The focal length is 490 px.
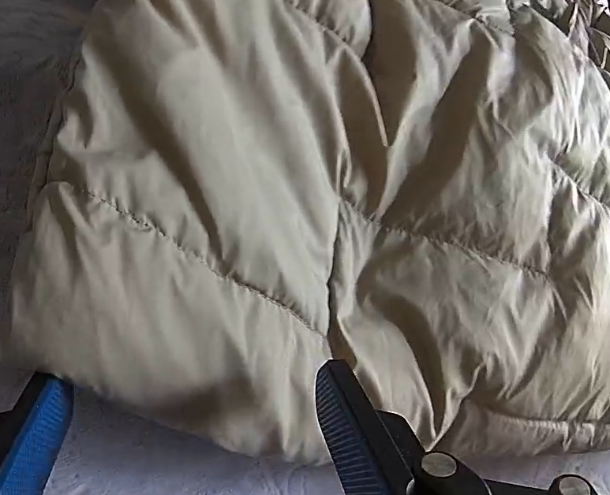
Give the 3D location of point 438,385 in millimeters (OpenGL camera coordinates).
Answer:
(55, -53, -182)

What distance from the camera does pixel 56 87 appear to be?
184mm

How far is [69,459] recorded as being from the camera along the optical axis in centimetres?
14.8

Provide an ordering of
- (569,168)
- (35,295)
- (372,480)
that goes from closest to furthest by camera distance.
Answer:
(372,480) < (35,295) < (569,168)

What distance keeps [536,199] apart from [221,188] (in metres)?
0.151

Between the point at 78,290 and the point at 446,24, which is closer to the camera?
the point at 78,290

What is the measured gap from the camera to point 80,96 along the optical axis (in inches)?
4.73

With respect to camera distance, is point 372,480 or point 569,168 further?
point 569,168

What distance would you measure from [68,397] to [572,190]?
0.241 meters

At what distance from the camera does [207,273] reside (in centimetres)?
13.3

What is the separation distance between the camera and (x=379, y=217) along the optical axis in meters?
0.196

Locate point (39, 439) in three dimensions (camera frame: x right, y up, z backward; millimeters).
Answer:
(-53, -41, -84)

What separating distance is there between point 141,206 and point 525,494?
0.114 meters

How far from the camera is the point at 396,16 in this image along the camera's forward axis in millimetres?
197

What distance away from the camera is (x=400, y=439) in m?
0.086

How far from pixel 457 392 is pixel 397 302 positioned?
46 millimetres

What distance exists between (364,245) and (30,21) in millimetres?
183

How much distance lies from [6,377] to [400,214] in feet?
0.558

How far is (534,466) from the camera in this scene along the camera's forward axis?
0.244 m

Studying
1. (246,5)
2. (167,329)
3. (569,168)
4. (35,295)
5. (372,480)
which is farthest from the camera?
(569,168)

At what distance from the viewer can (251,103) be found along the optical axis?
0.152 metres

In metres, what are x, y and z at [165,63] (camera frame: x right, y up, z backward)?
(-0.040, 0.055, -0.133)

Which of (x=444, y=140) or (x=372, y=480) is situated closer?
(x=372, y=480)
